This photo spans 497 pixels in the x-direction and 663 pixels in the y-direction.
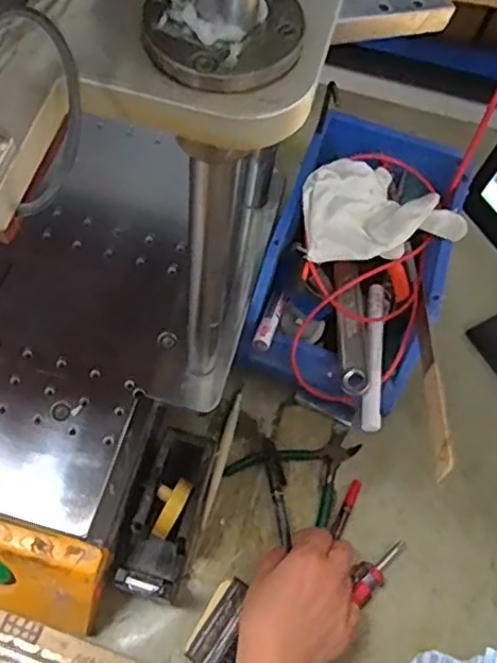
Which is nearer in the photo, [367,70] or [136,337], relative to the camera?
[136,337]

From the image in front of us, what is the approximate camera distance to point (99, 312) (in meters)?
0.541

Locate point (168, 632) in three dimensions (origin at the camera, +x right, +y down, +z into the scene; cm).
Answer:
(-6.7, 25.1, 51.4)

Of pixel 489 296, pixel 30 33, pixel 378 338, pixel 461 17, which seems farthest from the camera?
pixel 461 17

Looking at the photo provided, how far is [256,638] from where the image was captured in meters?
0.431

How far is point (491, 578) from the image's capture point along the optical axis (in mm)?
560

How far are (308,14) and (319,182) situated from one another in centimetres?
31.1

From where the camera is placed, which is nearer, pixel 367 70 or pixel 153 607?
pixel 153 607

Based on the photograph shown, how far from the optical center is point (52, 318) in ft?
1.754

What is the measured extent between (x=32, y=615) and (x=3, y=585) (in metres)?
0.033

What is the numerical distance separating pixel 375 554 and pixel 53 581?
27.5cm

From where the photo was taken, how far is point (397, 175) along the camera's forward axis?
619 mm

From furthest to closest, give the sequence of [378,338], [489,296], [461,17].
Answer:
[461,17] → [489,296] → [378,338]

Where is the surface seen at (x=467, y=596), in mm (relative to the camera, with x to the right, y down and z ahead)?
(190, 231, 552)

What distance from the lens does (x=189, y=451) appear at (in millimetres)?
546

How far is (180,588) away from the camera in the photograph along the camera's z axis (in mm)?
528

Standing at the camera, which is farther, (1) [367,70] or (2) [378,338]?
(1) [367,70]

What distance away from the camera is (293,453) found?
0.593 m

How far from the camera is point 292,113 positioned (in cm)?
23.4

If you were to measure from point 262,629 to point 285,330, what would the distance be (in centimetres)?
25.6

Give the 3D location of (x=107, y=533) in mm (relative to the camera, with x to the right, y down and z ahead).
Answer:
(-107, 153, 468)

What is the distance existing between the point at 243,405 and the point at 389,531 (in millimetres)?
174

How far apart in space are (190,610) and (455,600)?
0.750 feet
